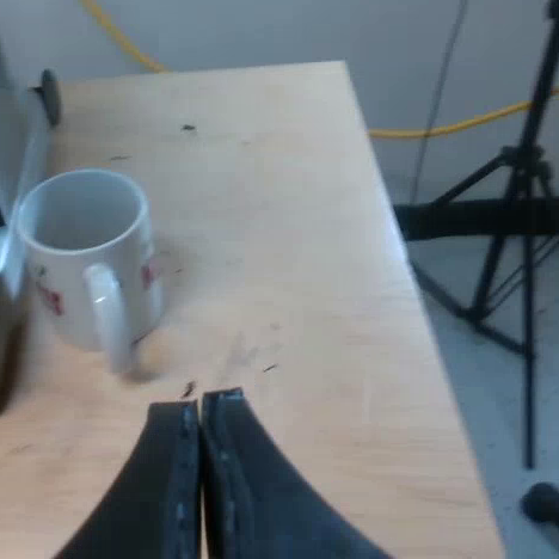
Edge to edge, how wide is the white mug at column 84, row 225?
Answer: About 3.1 in.
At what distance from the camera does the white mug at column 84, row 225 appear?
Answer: It's about 19.8 in away.
